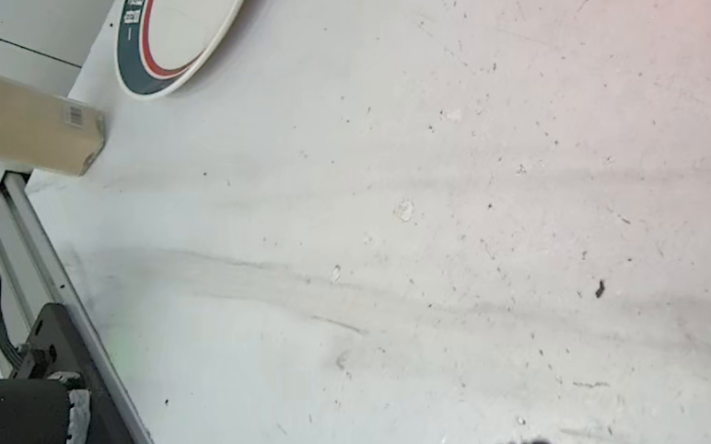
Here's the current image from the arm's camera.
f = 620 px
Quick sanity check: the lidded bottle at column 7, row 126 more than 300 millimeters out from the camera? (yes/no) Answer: Yes
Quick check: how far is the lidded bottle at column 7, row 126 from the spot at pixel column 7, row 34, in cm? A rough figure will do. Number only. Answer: 16
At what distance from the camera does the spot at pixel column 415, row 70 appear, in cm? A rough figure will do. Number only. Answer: 31
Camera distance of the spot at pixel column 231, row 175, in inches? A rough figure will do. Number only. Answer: 16
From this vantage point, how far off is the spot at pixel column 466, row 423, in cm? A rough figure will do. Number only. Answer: 25
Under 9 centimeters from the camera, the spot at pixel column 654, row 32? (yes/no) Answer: No
